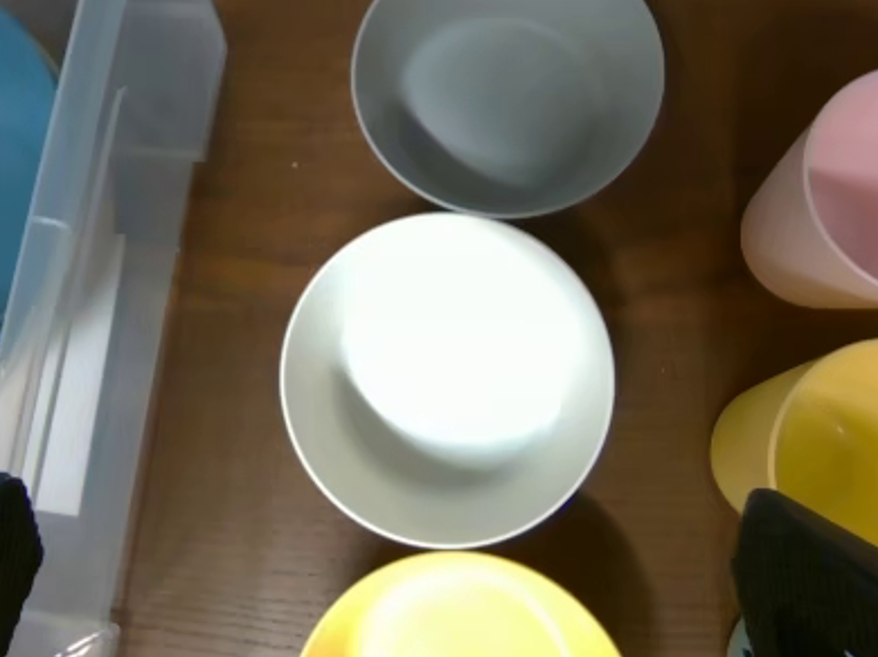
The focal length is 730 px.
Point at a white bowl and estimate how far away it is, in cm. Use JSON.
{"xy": [449, 365], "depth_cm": 30.4}
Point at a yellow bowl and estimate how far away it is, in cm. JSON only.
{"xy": [453, 617], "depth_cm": 28.6}
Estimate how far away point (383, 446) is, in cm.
29.8
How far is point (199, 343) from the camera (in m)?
0.32
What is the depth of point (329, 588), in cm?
29.7
